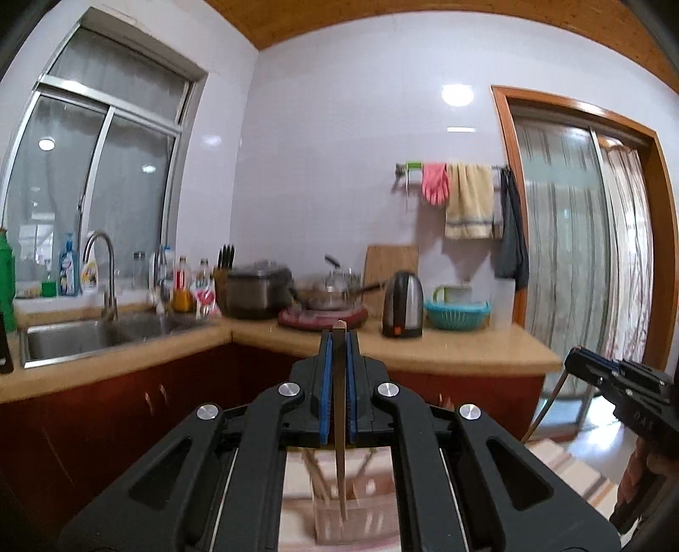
Q1. Depth estimate for point <467, 409>, please.
A1. 6.5 cm

Q2. Point <386, 480> vs point <120, 224>: is the first one farther from the camera? Write 1 for yes and 0 for no.
A2. 0

Q3. In this picture, how far from the camera is point <275, 71>?
A3. 154.0 cm

